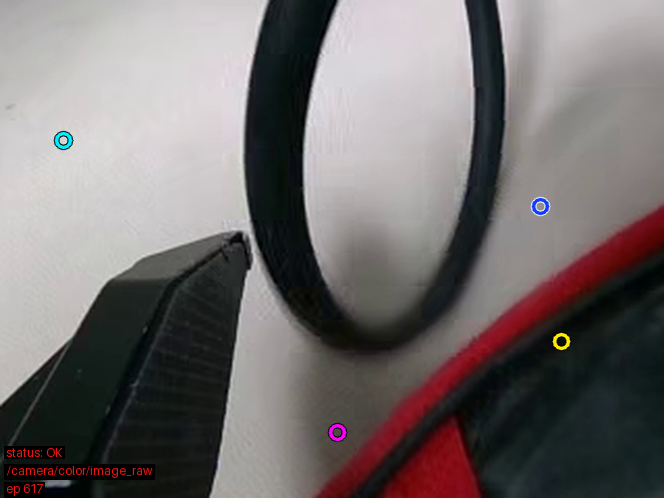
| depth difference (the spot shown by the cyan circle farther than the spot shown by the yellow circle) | 5 cm. |
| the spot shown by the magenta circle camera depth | 11 cm. |
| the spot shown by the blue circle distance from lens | 12 cm. |
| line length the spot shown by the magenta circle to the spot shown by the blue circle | 4 cm. |
